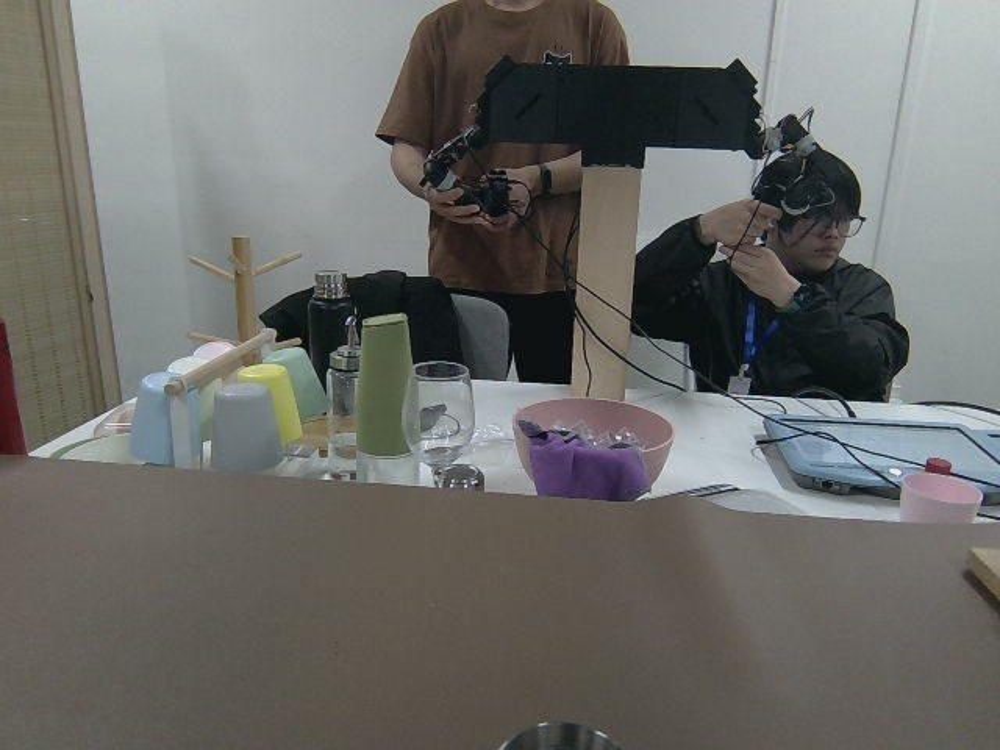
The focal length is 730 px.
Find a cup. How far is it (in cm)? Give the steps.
Pixel: (244, 425)
Edges: (213, 427), (277, 427)
Span in pixels = 277 − 213 = 64 px
True span ≈ 6.4 cm
Depth = focal length × true span / span in pixels = 730 × 6.4 / 64 = 73.0 cm
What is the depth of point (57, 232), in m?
1.754
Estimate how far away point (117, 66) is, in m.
2.450
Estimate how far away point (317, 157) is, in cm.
253.6
